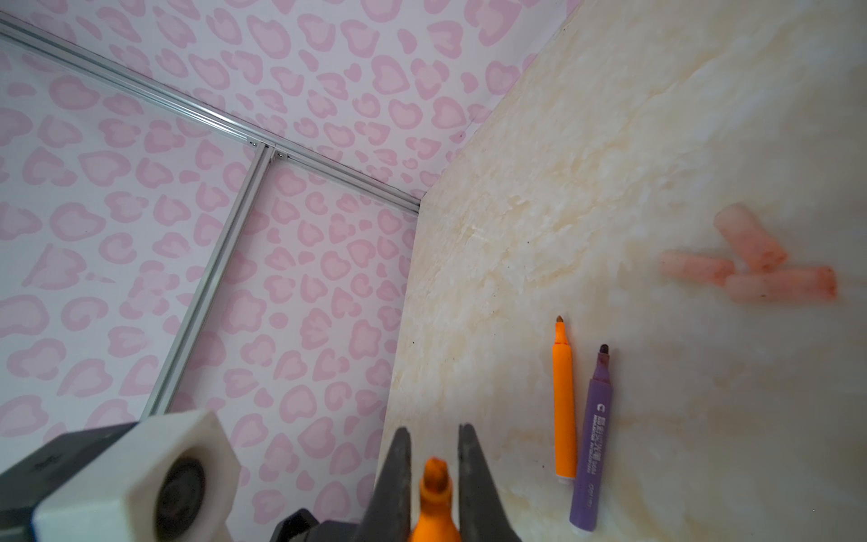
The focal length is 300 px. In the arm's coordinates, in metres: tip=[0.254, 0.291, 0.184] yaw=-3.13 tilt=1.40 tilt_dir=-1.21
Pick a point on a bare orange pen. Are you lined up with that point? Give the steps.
Bare orange pen: pixel (561, 352)
Spot straight below the gripper: (737, 484)
Gap right in the image: about -0.068 m
Gap up in the image: about 0.098 m
Image right, in the arm's axes = (cos(yaw), sin(yaw)) = (cos(-3.13), sin(-3.13)) = (-1.000, -0.012)
Image up, in the arm's axes = (-sin(yaw), cos(yaw)) = (0.012, -1.000)
Move = gap right * image right + gap up * image up = -0.068 * (-1.000, -0.012) + 0.098 * (0.012, -1.000) = (0.069, -0.097) m
Goal = tip + move = (0.254, 0.291) + (0.069, -0.097) = (0.323, 0.194) m
Distance to move = sqrt(0.069^2 + (-0.097)^2) = 0.119 m
Lined up (within 0.02 m)? 0.119 >= 0.02, so no
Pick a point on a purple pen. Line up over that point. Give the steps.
Purple pen: pixel (597, 413)
Spot straight below the gripper: (737, 484)
Gap right in the image: about -0.054 m
Gap up in the image: about 0.048 m
Image right, in the arm's axes = (cos(yaw), sin(yaw)) = (cos(-3.13), sin(-3.13)) = (-1.000, -0.012)
Image up, in the arm's axes = (-sin(yaw), cos(yaw)) = (0.012, -1.000)
Move = gap right * image right + gap up * image up = -0.054 * (-1.000, -0.012) + 0.048 * (0.012, -1.000) = (0.055, -0.047) m
Goal = tip + move = (0.254, 0.291) + (0.055, -0.047) = (0.309, 0.244) m
Distance to move = sqrt(0.055^2 + (-0.047)^2) = 0.072 m
Lined up to begin with (within 0.02 m)? 0.072 >= 0.02, so no
